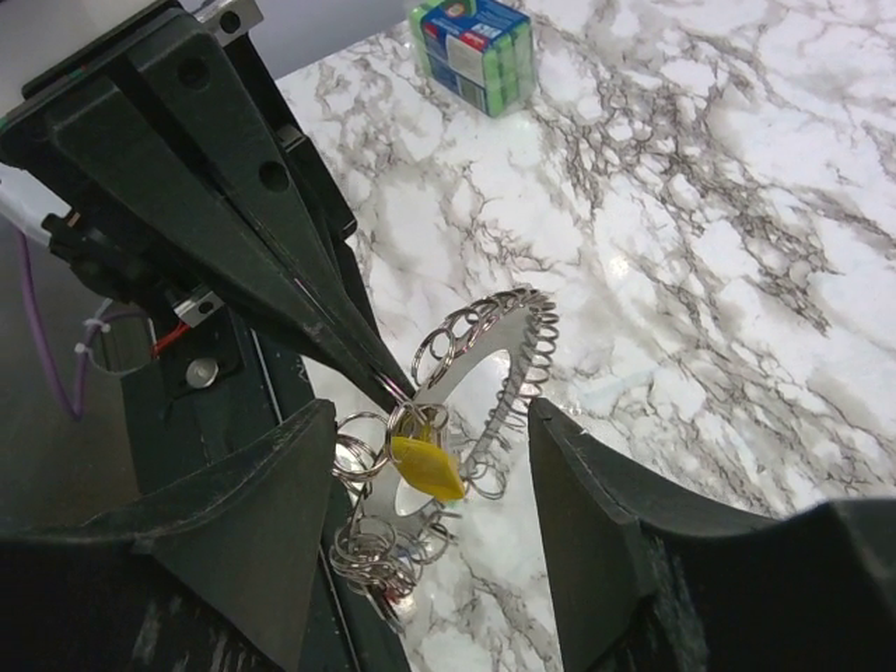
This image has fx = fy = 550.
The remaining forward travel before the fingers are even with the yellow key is 6 mm.
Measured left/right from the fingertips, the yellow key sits 2 mm left.
